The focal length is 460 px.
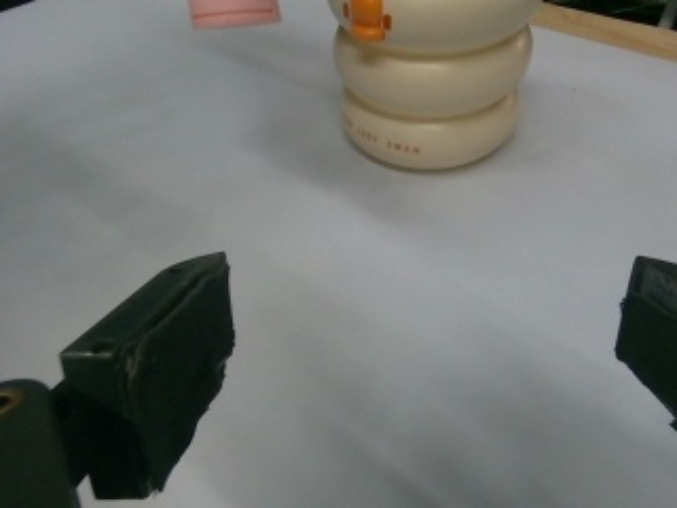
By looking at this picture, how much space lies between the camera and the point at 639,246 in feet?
0.658

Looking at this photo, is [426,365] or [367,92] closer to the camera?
[426,365]

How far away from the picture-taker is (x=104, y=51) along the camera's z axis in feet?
1.277

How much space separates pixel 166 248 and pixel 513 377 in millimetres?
171

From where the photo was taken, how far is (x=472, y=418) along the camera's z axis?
0.528 feet

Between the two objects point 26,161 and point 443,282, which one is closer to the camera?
point 443,282

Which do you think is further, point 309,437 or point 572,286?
point 572,286

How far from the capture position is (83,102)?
337 millimetres

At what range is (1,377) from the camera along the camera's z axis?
0.196m

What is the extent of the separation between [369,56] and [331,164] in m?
0.069

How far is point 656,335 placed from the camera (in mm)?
76

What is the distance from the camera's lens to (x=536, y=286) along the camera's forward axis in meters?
0.194

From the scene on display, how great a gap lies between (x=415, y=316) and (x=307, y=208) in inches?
3.36

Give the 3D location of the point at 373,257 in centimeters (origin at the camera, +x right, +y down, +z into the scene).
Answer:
(1.7, 0.2, 21.5)

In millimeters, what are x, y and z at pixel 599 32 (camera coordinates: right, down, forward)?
(224, -190, 374)

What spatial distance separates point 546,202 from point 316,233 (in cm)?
11.8

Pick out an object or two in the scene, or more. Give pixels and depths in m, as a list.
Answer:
- holder (434, 100): 0.211 m

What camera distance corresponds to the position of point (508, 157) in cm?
25.1
